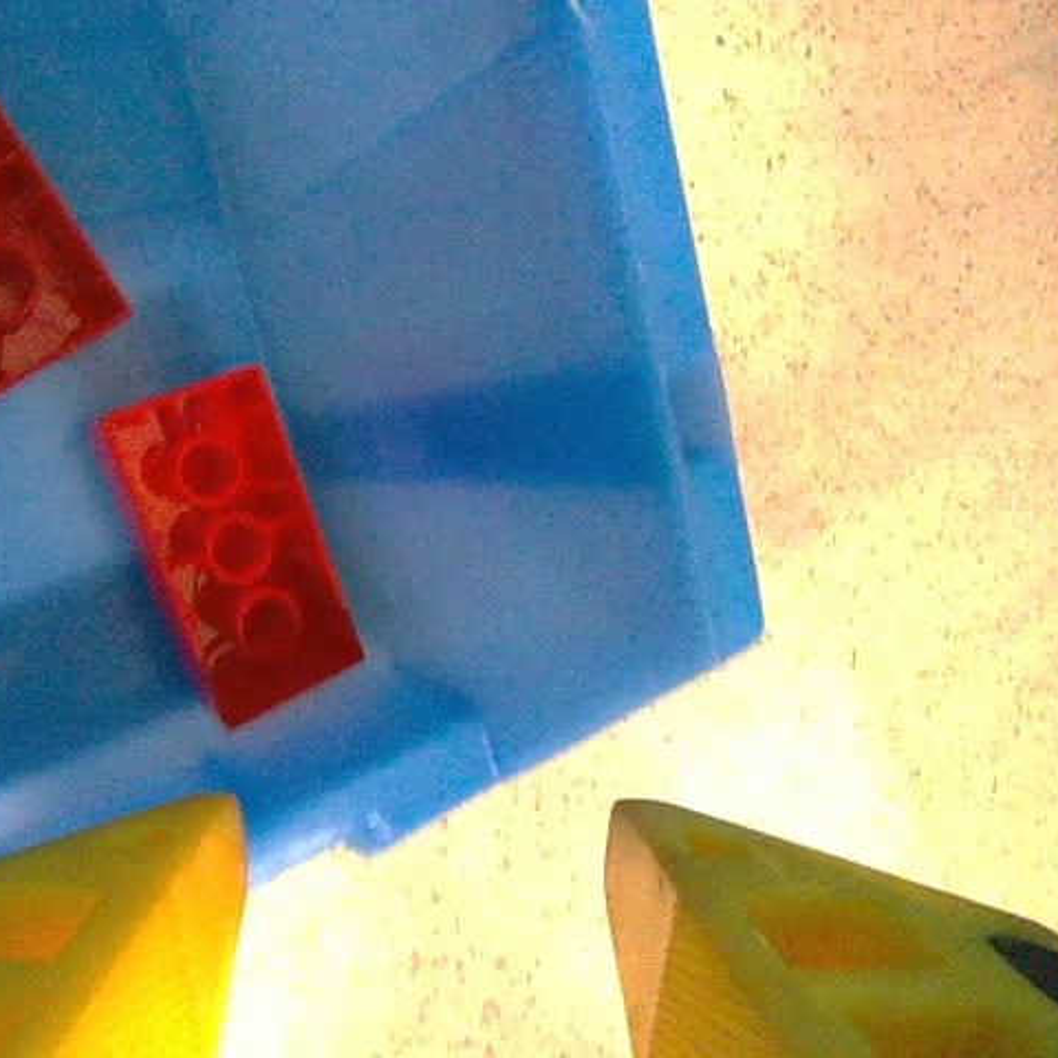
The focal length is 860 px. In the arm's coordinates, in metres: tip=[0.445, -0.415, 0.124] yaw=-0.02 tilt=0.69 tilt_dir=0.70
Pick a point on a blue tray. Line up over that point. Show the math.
Blue tray: at (415, 208)
Where the gripper would land: (188, 686)
Offset right in the image ≈ 0.021 m
Offset up in the image ≈ 0.082 m
Image right, in the arm's axes = (cos(yaw), sin(yaw)) = (cos(-0.02), sin(-0.02)) = (1.000, -0.020)
Image up, in the arm's axes = (-sin(yaw), cos(yaw)) = (0.020, 1.000)
Move = offset right × image right + offset up × image up = 0.021 × (1.000, -0.020) + 0.082 × (0.020, 1.000) = (0.023, 0.082) m
Goal = tip + move = (0.445, -0.415) + (0.023, 0.082) = (0.468, -0.333) m
Length of the move = √(0.023² + 0.082²) = 0.085 m
Lined up before moving (within 0.02 m)? 0.085 ≥ 0.02, so no
